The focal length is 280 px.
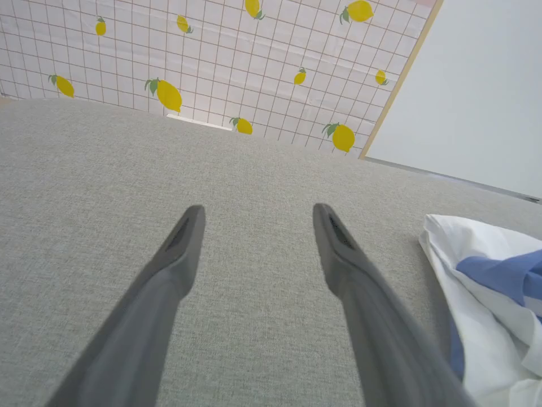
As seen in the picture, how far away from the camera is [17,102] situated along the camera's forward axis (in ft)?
1.177

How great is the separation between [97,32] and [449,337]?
1023 mm

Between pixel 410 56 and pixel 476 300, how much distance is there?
79.9 centimetres

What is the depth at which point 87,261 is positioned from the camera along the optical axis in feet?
0.629

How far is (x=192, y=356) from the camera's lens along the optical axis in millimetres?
167

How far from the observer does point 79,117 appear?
1.156 feet

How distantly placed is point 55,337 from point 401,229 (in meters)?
0.319

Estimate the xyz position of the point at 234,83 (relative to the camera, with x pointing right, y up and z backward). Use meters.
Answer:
(-0.118, 0.374, -0.846)

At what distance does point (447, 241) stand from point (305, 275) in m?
0.146

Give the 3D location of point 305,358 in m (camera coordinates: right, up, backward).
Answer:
(0.022, -0.101, -0.186)

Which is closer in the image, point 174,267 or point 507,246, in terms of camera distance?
point 174,267

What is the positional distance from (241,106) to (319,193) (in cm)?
65.2

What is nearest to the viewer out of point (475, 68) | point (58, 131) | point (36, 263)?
point (36, 263)

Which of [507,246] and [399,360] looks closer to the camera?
[399,360]

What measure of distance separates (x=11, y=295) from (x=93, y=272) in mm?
48

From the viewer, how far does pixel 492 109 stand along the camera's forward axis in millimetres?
1086

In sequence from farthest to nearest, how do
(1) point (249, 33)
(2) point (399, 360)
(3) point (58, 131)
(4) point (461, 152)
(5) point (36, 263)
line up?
(4) point (461, 152) → (1) point (249, 33) → (3) point (58, 131) → (5) point (36, 263) → (2) point (399, 360)

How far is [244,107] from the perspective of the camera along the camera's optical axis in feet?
2.931

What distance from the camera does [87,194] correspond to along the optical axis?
0.791ft

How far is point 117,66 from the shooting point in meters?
0.802

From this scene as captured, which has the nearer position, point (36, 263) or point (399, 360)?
point (399, 360)

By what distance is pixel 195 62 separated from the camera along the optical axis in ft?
2.637

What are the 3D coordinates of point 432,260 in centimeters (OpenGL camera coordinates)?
(14.9, -5.3, -27.1)
